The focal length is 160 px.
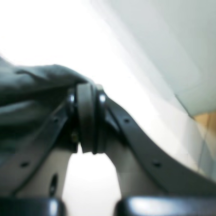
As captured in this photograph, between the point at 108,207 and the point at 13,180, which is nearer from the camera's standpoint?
the point at 13,180

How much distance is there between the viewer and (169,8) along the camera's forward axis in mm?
439

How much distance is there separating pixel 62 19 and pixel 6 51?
0.152 m

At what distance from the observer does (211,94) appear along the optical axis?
517 millimetres

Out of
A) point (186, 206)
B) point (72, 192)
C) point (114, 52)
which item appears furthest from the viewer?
point (114, 52)

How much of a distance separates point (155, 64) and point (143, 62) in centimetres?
5.9

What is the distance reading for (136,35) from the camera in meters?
0.512

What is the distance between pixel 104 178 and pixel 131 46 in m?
0.363

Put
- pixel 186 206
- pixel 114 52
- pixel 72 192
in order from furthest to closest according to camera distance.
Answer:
pixel 114 52
pixel 72 192
pixel 186 206

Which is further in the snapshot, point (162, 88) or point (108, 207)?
point (162, 88)

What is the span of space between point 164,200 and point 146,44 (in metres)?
0.535

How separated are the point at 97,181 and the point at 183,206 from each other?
0.283 m

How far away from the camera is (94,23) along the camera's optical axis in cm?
40.9

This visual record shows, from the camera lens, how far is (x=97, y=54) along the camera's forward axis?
38.6cm

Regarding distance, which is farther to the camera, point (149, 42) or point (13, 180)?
point (149, 42)

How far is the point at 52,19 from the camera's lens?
331mm

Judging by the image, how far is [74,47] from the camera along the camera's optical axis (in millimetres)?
347

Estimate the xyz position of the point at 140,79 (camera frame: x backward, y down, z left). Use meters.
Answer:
(-0.466, -0.079, -0.088)

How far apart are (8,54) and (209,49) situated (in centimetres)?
47.2

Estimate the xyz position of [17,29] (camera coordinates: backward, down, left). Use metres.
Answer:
(-0.275, -0.137, 0.160)

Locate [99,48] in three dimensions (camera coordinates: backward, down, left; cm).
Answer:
(-39.6, -14.4, 2.1)

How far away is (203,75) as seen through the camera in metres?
0.496

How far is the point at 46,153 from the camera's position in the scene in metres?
0.062
